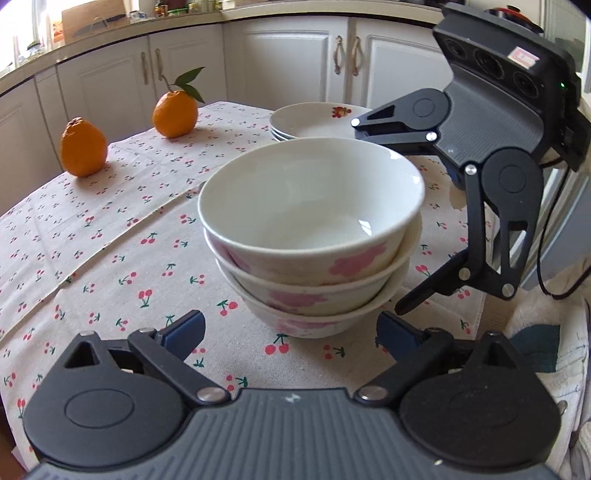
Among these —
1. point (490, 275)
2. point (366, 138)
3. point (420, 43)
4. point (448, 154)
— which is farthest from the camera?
point (420, 43)

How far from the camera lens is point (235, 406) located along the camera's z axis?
0.05 metres

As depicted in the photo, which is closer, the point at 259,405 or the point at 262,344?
the point at 259,405

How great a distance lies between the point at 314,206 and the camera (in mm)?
177

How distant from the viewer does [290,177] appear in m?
0.17

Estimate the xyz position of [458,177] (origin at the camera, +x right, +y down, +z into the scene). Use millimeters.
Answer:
(113, -48, 159)

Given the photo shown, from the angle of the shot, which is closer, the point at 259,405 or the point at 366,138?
the point at 259,405

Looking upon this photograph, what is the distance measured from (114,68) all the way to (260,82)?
632 millimetres

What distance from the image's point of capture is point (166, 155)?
365 millimetres

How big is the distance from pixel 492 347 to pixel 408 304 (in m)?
0.08

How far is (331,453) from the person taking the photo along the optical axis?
38 millimetres

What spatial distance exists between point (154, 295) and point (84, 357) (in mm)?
125

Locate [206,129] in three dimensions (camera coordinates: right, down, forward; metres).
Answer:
(-0.152, -0.210, 0.438)

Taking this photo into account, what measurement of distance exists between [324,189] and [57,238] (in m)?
0.30

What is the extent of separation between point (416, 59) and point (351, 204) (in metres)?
0.79

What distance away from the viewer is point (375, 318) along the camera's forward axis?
177 millimetres

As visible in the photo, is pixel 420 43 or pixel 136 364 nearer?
pixel 136 364

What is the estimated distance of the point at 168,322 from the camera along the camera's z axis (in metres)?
0.17

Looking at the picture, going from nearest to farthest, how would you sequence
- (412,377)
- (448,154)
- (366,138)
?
(412,377), (448,154), (366,138)

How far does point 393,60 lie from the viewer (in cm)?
67.5

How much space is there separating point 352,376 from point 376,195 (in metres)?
0.11

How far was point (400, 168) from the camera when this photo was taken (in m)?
0.14

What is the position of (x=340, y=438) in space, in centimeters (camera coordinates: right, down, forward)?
(0.9, 3.6, 4.2)
